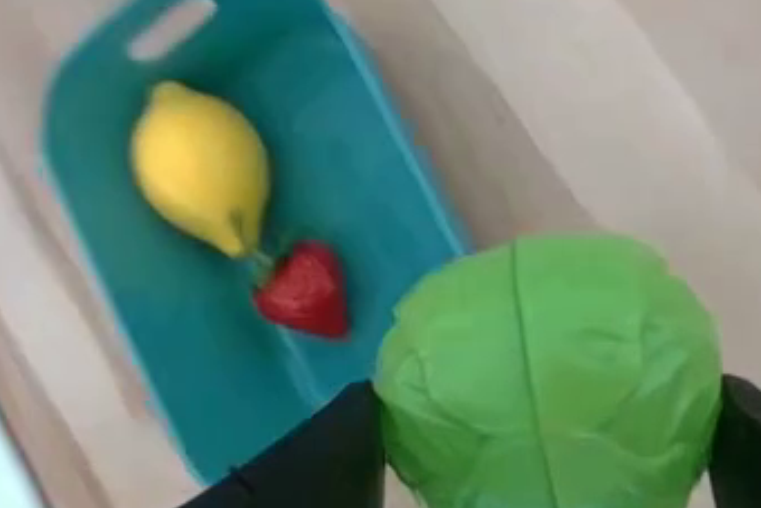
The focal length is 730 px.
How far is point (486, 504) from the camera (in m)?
0.088
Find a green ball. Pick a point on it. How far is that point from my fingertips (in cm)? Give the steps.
Where the fingertips would meet: pixel (542, 408), depth ≈ 10.9 cm
Green ball: pixel (549, 421), depth ≈ 8.5 cm
Ahead = object depth − fingertip depth = 8.5 − 10.9 = -2.4 cm
Right of the fingertips ≈ -0.2 cm
Down from the fingertips ≈ -0.3 cm
Total distance = √(ahead² + right² + down²) = √((-2.4)² + (-0.2)² + (-0.3)²) = 2.4 cm
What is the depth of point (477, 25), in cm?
23.3
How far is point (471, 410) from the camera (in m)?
0.087
